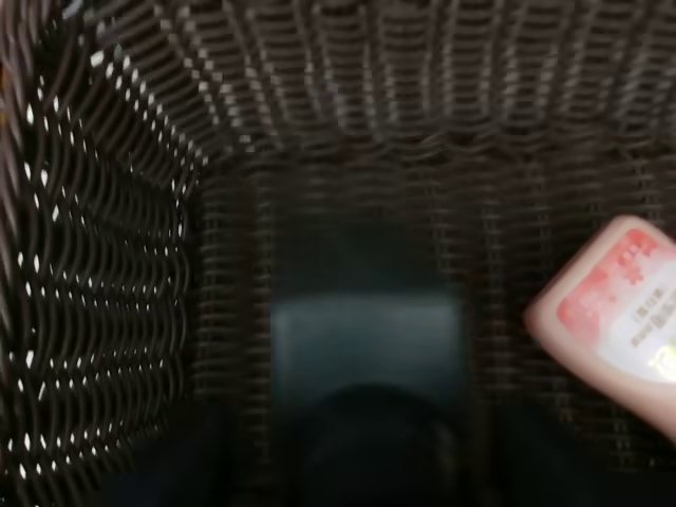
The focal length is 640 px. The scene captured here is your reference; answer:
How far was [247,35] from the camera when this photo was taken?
0.253m

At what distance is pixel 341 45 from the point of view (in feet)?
0.854

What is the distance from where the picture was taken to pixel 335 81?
0.275 meters

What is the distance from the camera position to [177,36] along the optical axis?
0.254 m

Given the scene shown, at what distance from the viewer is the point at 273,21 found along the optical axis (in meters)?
0.250

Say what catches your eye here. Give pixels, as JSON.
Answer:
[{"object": "black square bottle", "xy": [364, 342]}, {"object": "pink bottle", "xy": [623, 318]}]

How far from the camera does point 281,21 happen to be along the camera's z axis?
0.251 metres

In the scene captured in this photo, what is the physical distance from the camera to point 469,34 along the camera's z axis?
261 millimetres
